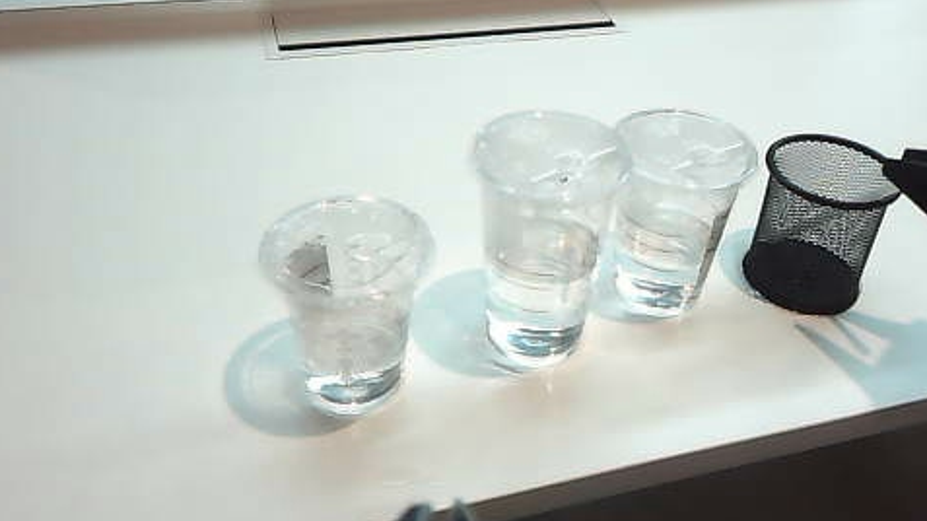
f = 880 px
5.8 cm wide hole, the cup at (344, 257) pass or not
Answer yes or no. Answer: No.
So how long's the cup at (344, 257) in centimeters? Number only. Answer: 12.3
How far from the camera would you say the cup at (344, 257) is in centimeters? Number only. Answer: 51.4
